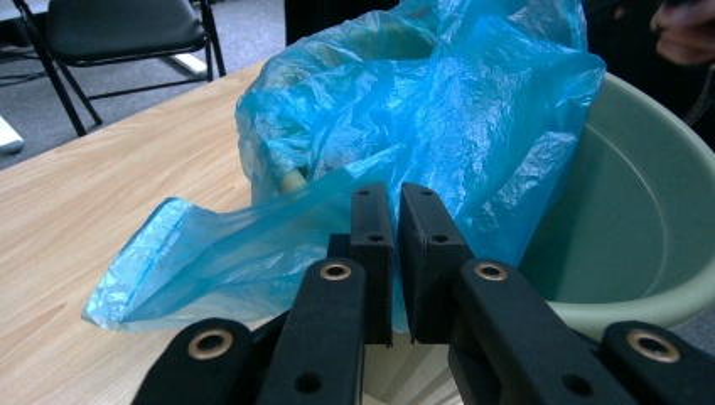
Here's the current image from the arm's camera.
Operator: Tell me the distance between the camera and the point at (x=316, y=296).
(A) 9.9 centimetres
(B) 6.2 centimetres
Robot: B
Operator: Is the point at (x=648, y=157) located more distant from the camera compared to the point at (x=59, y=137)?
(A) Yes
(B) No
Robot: B
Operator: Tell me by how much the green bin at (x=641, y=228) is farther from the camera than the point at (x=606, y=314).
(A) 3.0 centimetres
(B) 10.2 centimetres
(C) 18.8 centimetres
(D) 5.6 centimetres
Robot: B
